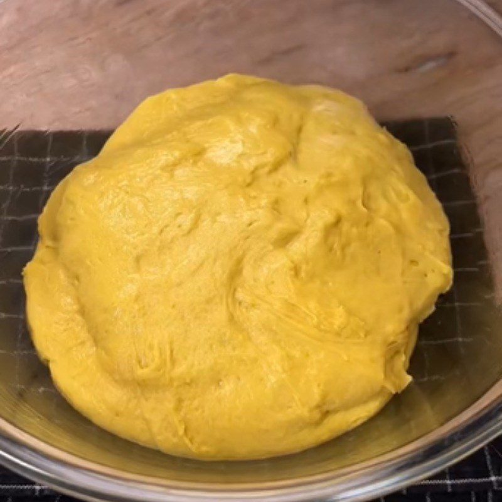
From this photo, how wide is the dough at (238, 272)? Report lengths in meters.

Probably around 0.170 meters.

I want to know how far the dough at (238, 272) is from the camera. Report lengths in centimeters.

I'd estimate 40.7 centimeters.

